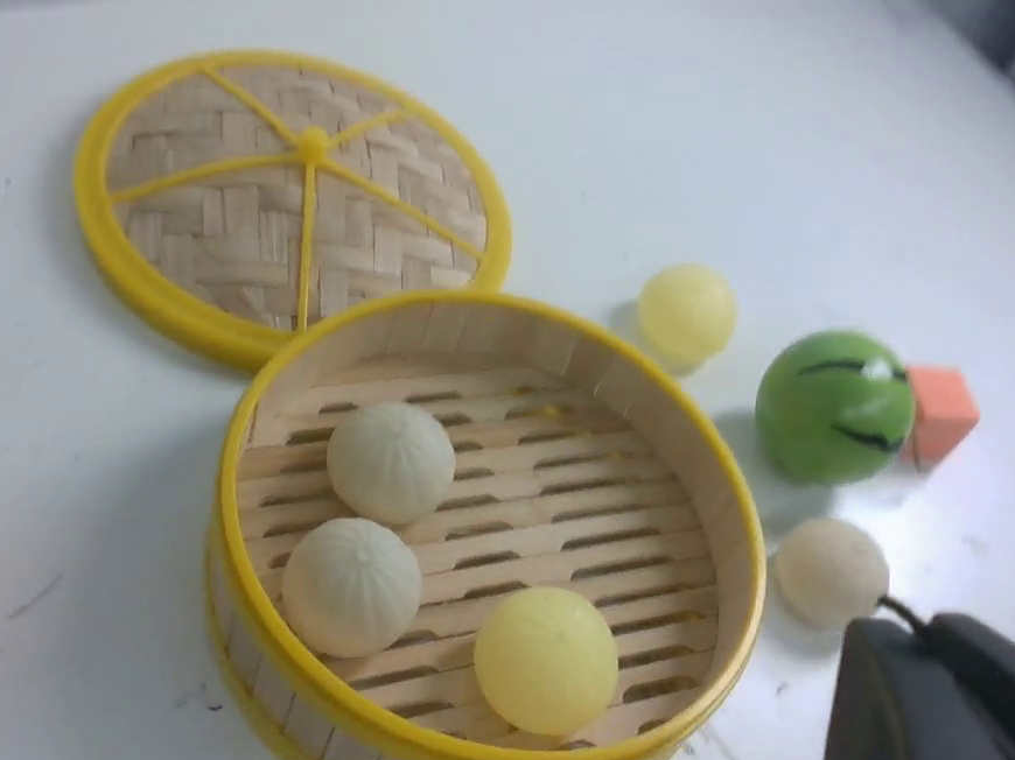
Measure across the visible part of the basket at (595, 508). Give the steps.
Actual size ≈ 21.0 cm
Edge pixels: (212, 523), (760, 613)
Size in pixels = sqrt((760 - 212)^2 + (613 - 523)^2) = 555 px
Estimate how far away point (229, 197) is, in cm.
51.2
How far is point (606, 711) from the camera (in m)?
0.406
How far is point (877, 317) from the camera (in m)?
0.650
